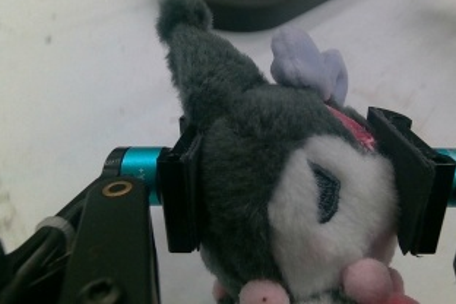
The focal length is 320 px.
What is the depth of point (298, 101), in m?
0.10
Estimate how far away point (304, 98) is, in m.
0.10
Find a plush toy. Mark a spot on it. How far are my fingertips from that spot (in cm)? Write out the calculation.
Where the fingertips would meet: pixel (291, 146), depth ≈ 11.2 cm
Plush toy: pixel (295, 179), depth ≈ 8.3 cm
Ahead = object depth − fingertip depth = 8.3 − 11.2 = -2.9 cm
Right of the fingertips ≈ -0.2 cm
Down from the fingertips ≈ 0.7 cm
Distance = √(ahead² + right² + down²) = √((-2.9)² + (-0.2)² + 0.7²) = 3.0 cm
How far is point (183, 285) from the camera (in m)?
0.16
